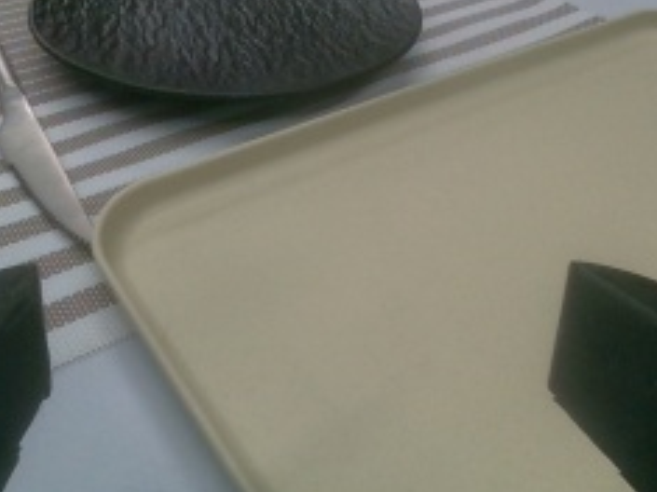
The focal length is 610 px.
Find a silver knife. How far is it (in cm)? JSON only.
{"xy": [29, 152], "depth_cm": 26.3}
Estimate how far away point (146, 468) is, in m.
0.165
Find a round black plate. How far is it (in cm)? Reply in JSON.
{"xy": [208, 15], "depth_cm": 34.4}
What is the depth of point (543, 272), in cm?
21.7
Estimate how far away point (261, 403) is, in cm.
17.8
